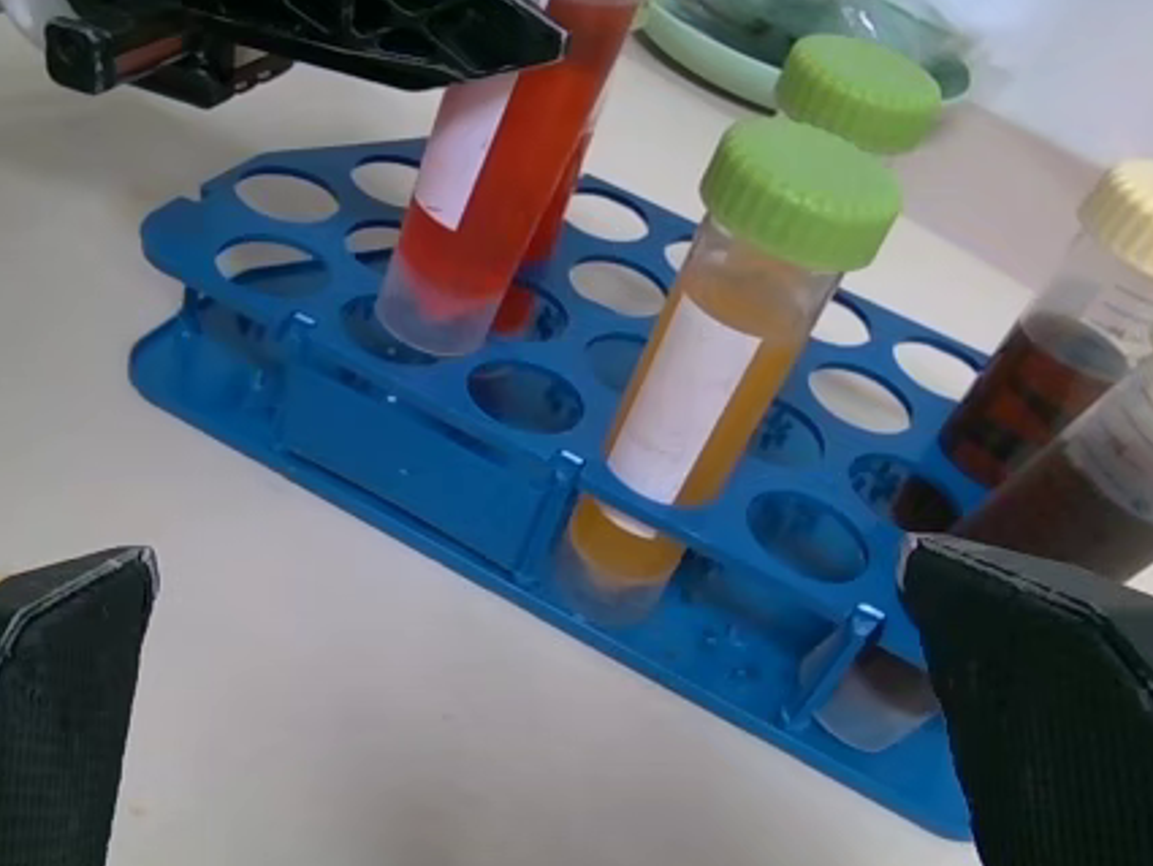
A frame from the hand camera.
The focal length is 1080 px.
<question>Is the green cap seen at column 788, row 188's width under 5cm? Yes or no?</question>
<answer>Yes</answer>
<question>Could you figure out which of the green cap seen at column 788, row 188 and the blue rack is farther away?</question>
<answer>The blue rack</answer>
